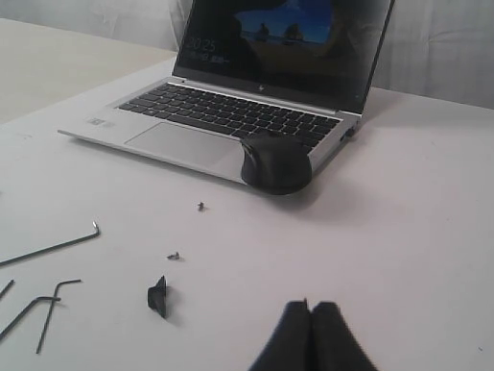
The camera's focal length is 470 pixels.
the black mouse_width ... 0.06 m
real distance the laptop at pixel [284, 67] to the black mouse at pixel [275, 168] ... 0.25 m
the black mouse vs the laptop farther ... the laptop
